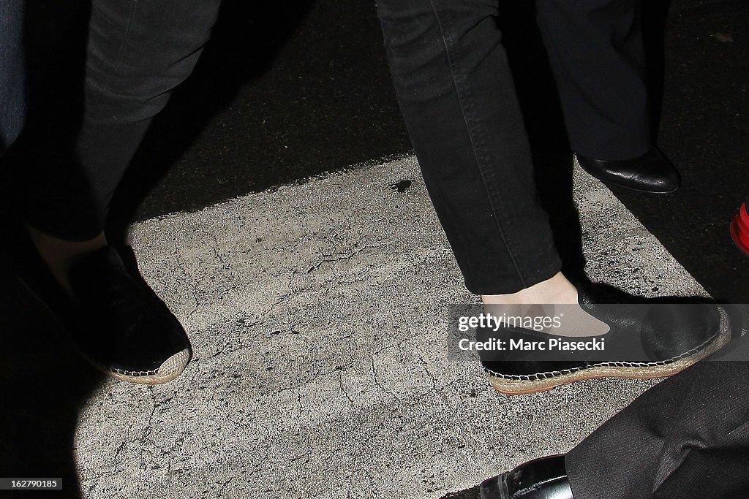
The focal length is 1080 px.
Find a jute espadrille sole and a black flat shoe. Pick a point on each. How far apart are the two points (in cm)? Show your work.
Jute espadrille sole: pixel (611, 367), depth ≈ 109.4 cm
Black flat shoe: pixel (625, 343), depth ≈ 109.4 cm
Difference across the image ≈ 2.9 cm
Depth difference = 109.4 − 109.4 = 0.0 cm
Straight-line distance = √(difference across the image² + depth difference²) = √(2.9² + 0.0²) = 2.9 cm
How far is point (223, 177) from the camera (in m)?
1.372
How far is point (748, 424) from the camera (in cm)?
83.1
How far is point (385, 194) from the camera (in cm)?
132.5
